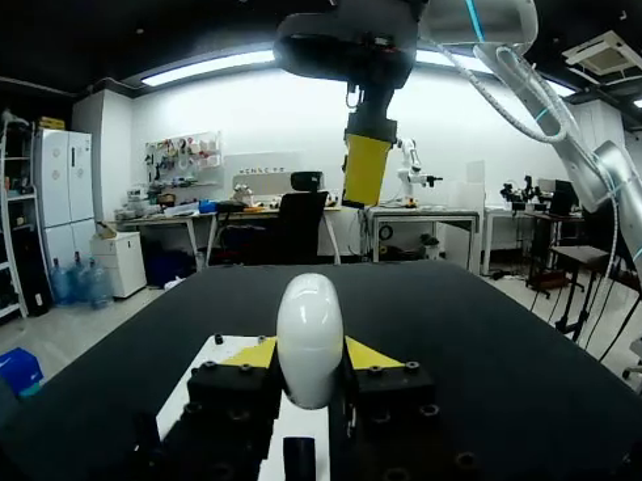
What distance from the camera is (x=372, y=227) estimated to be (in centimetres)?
235.7

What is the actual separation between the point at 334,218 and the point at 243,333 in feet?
9.174

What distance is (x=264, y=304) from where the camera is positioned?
0.478 m

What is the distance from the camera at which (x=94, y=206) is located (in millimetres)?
2608

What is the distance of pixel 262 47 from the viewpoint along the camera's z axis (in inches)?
95.26

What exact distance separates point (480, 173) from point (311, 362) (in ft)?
10.136

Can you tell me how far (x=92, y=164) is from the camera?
252.1 centimetres

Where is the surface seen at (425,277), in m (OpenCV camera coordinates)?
(0.238, 0.084, 0.597)

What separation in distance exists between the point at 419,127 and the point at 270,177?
1.844 metres

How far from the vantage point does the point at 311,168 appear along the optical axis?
119.89 inches

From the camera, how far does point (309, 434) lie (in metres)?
0.190

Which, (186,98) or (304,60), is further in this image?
(186,98)

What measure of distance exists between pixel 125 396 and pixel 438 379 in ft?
1.134

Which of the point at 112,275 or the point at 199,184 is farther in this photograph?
the point at 199,184

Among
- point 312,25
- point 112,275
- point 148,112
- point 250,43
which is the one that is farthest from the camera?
point 148,112

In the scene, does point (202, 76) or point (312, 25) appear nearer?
point (312, 25)

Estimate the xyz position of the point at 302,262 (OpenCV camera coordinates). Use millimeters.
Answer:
(-158, 185, 2297)

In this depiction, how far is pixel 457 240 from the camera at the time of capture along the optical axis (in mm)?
2765

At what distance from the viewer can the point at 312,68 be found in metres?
0.184

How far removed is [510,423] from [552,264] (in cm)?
358.0

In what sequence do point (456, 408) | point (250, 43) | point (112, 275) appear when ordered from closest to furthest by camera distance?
point (456, 408) < point (112, 275) < point (250, 43)

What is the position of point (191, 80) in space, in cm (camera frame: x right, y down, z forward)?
(-169.4, -210.6, 291.6)

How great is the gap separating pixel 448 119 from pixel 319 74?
3.369 metres
